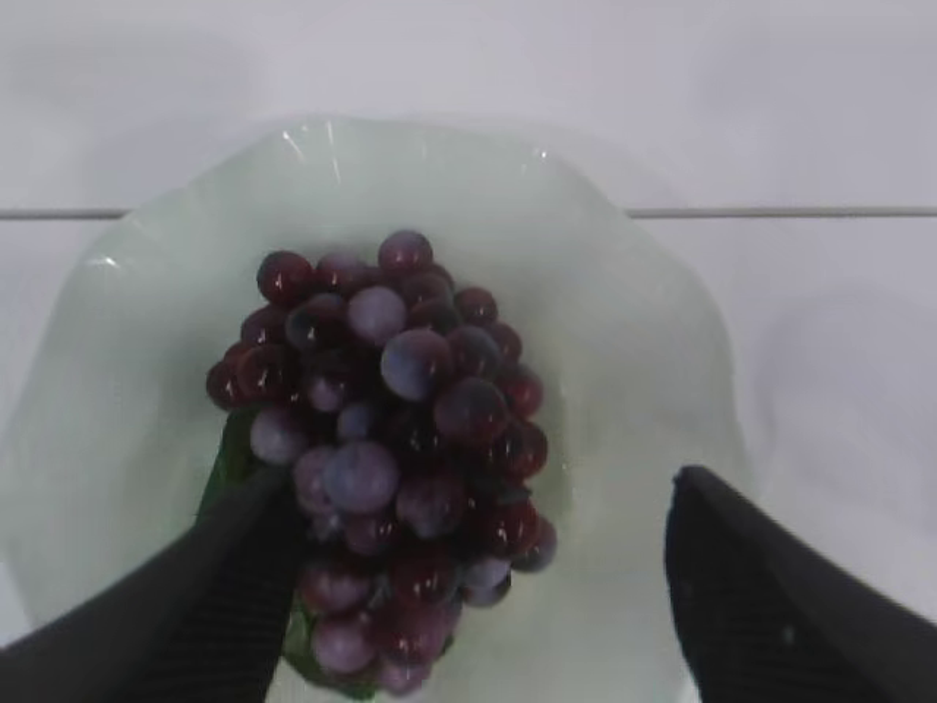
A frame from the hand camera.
Question: Please find the distance between the pale green wavy plate at 615,293 and the gripper's fingertips. Report lengths in cm.
Answer: 13.8

